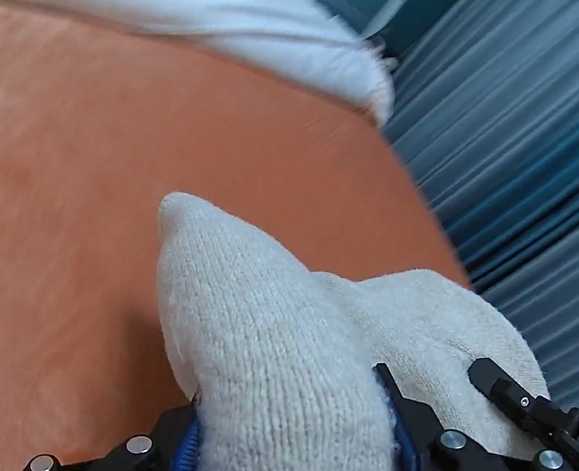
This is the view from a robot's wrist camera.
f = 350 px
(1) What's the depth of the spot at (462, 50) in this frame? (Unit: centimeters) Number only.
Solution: 181.7
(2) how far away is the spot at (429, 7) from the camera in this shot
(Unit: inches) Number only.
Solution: 73.0
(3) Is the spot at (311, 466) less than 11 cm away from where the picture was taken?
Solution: Yes
